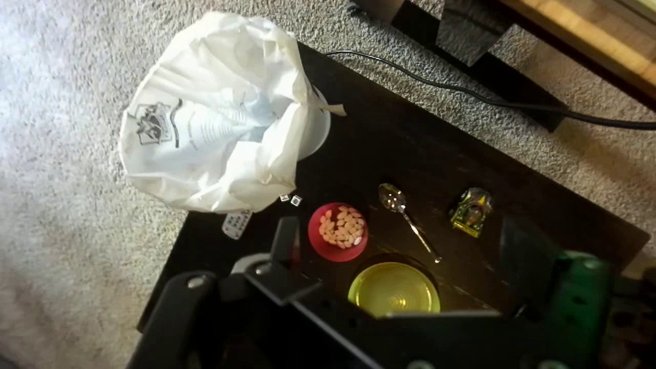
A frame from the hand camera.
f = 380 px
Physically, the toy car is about 3.4 inches in length.
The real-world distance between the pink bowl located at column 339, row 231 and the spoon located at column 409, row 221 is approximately 5.9 inches.
